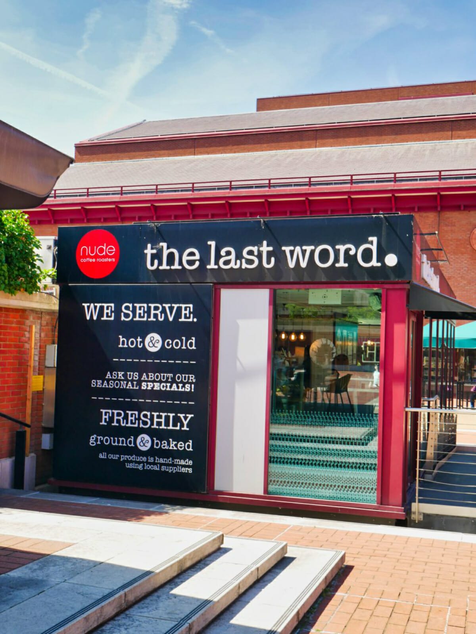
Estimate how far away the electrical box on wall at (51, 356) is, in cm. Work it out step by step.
Edges: (51, 344), (50, 368)
True size: about 31.8 cm
Size in pixels = sqrt((51 - 50)^2 + (368 - 344)^2) = 24 px
Focal length: about 680 px
Distance from the camera = focal length * true size / size in pixels = 680 * 31.8 / 24 = 901.0 cm
